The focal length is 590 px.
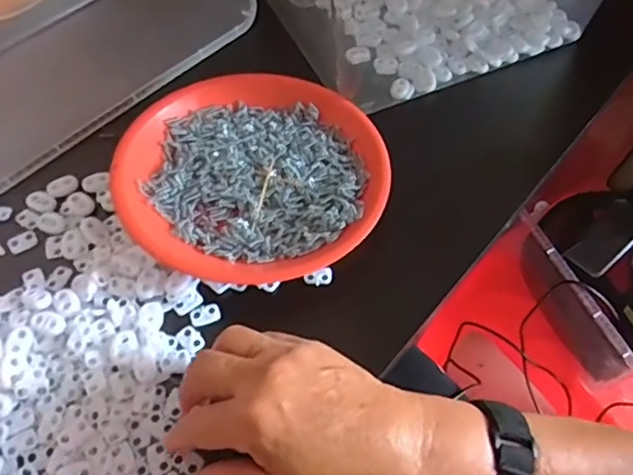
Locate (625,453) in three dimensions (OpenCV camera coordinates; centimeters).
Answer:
(17.5, 12.2, 32.2)

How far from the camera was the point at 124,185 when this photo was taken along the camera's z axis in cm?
42.3

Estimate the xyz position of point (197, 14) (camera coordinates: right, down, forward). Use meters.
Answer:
(-0.119, -0.223, 0.599)

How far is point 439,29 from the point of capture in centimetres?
54.3

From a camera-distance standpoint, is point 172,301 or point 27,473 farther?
point 172,301

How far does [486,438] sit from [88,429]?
230mm

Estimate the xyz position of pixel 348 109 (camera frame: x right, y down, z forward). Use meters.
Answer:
(0.025, -0.102, 0.468)

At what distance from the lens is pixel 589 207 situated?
2.529 ft

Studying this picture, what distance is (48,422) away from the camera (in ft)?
1.182

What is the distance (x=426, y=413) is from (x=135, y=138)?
0.957 feet

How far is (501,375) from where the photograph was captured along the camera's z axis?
68.3cm

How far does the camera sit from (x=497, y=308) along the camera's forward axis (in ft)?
2.373

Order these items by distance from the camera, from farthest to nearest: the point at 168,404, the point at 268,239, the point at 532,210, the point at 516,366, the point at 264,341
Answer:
1. the point at 532,210
2. the point at 516,366
3. the point at 268,239
4. the point at 168,404
5. the point at 264,341

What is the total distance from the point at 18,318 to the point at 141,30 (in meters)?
0.342

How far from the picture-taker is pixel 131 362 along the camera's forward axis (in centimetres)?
37.6

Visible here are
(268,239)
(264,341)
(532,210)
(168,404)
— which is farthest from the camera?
(532,210)

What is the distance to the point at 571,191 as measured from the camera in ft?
2.738

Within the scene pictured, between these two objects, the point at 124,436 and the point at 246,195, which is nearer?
the point at 124,436

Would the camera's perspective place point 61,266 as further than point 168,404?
Yes

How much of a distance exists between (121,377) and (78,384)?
0.026m

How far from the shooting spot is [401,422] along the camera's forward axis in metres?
0.303

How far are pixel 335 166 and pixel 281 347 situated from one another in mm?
172

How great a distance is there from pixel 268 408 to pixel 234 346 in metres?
0.054
